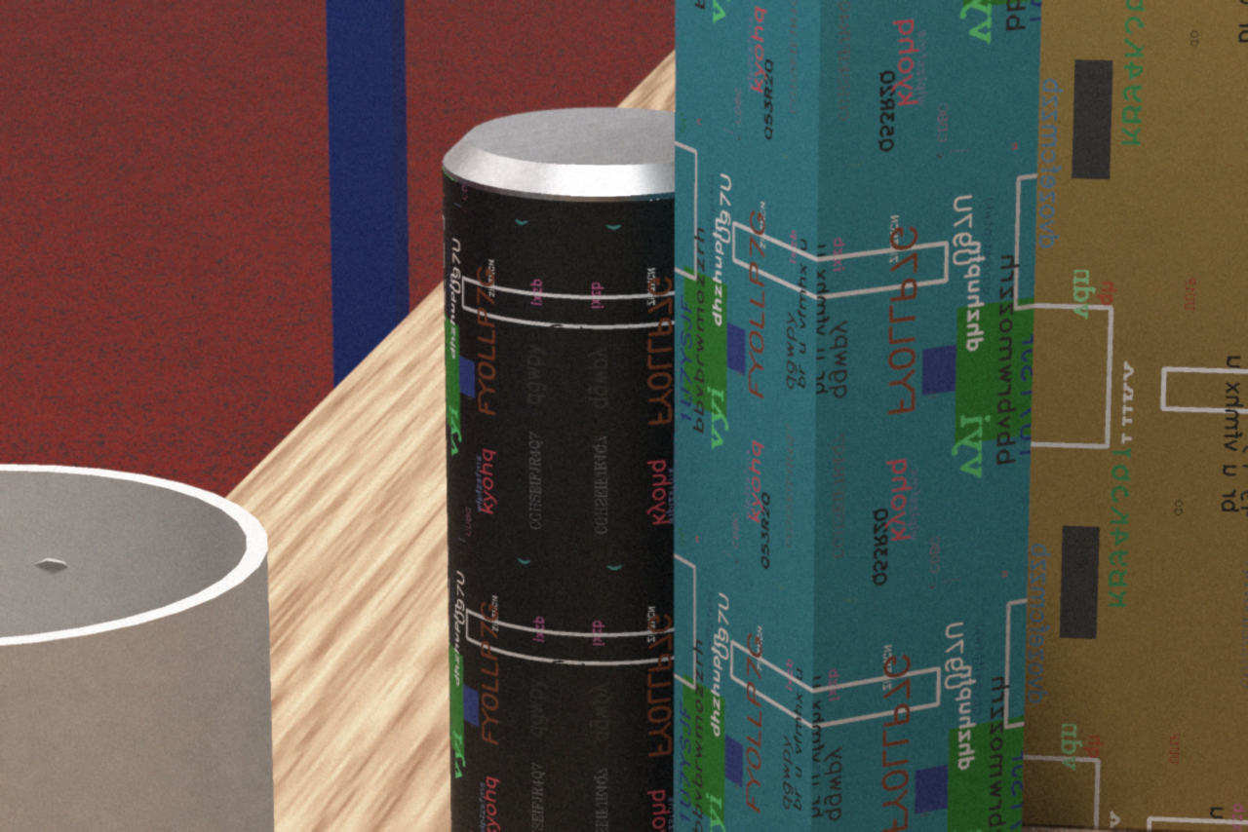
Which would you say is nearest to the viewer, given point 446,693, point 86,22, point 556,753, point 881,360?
point 881,360

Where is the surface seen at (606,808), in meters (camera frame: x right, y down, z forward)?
(-0.003, 0.066, 0.750)

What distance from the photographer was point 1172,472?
2.587 feet

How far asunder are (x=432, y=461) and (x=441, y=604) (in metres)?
0.10

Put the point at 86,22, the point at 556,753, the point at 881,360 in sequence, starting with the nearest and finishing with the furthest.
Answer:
the point at 881,360
the point at 556,753
the point at 86,22

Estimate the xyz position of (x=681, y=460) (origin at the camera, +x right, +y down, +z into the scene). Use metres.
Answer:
(0.009, 0.007, 0.718)

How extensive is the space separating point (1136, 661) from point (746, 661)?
0.12 metres

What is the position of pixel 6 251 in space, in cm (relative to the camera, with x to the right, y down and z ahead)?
(-51.4, -13.7, 373.5)

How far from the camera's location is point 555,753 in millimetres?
749

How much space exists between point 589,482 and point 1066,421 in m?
0.10

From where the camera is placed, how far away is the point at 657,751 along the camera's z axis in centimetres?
74.9

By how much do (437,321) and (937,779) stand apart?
470mm

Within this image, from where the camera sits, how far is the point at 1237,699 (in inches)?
31.44

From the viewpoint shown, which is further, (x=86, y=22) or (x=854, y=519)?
(x=86, y=22)

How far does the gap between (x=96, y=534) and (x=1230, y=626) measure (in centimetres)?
21.5

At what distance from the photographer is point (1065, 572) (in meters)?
0.80

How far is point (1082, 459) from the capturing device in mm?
790

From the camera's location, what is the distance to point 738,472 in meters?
0.70

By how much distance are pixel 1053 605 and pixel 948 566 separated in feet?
0.35

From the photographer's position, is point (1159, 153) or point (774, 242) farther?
point (1159, 153)

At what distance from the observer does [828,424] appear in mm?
677

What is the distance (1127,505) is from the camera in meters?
0.79

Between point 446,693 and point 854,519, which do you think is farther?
point 446,693
